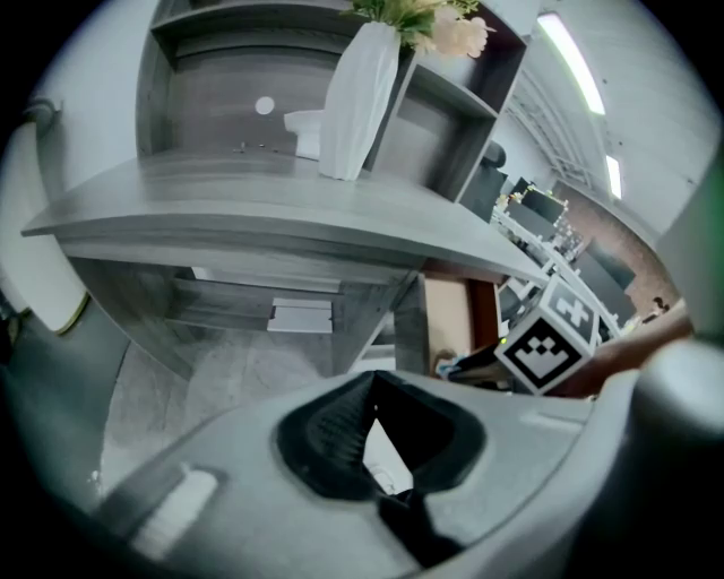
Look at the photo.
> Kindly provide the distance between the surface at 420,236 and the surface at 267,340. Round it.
31 inches
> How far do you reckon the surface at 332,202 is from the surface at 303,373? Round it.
28 inches
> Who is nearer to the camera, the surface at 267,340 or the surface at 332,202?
The surface at 332,202
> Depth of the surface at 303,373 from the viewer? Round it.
26 inches
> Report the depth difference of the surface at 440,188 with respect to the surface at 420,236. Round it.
14 inches
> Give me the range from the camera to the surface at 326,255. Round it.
6 inches
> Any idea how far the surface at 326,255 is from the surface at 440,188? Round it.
20 inches
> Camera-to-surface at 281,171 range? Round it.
7 inches
